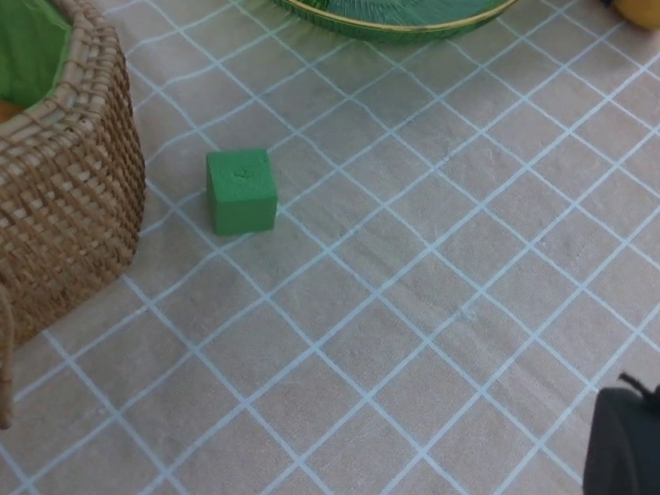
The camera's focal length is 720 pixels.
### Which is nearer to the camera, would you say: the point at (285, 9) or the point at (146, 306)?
point at (146, 306)

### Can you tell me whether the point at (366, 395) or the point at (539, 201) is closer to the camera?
point at (366, 395)

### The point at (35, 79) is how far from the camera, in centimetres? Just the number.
40.2

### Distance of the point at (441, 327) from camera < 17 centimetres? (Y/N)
N

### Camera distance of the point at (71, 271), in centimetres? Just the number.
36.2

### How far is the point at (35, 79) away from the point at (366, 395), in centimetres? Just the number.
24.6

